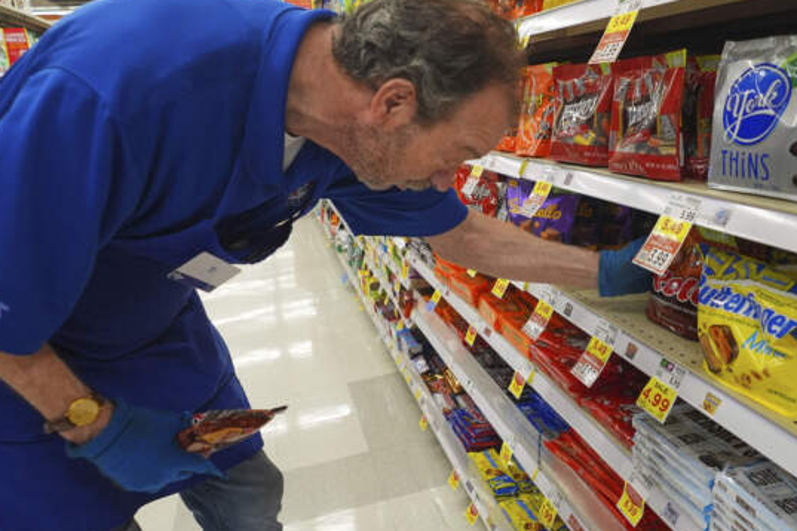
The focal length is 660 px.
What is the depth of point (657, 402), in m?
0.867
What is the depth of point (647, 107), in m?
0.925
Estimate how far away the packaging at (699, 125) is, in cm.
96.5
